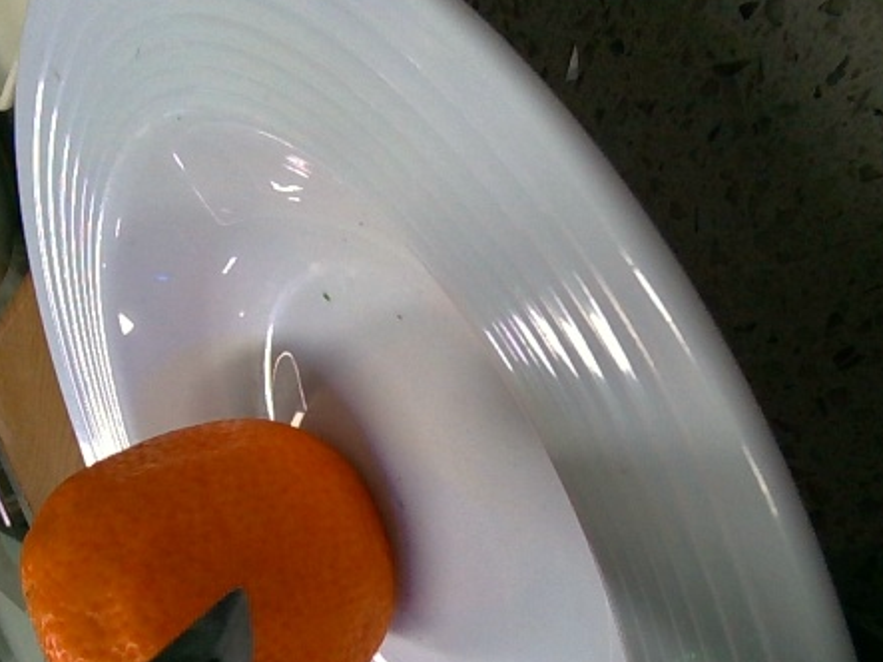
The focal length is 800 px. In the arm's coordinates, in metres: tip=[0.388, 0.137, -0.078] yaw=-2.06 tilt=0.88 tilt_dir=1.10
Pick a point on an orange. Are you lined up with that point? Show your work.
Orange: at (202, 511)
Spot straight below the gripper: (633, 526)
Gap right in the picture: about -0.063 m
Gap up in the picture: about -0.015 m
Picture right, in the arm's axes = (cos(yaw), sin(yaw)) = (cos(-2.06), sin(-2.06)) = (-0.470, -0.883)
Picture up, in the arm's axes = (-sin(yaw), cos(yaw)) = (0.883, -0.470)
Move = gap right * picture right + gap up * picture up = -0.063 * (-0.470, -0.883) + (-0.015) * (0.883, -0.470) = (0.016, 0.063) m
Target = tip + move = (0.388, 0.137) + (0.016, 0.063) = (0.404, 0.200) m
Length of the move = sqrt(0.016^2 + 0.063^2) = 0.065 m
Lined up (within 0.02 m)? 0.065 >= 0.02, so no
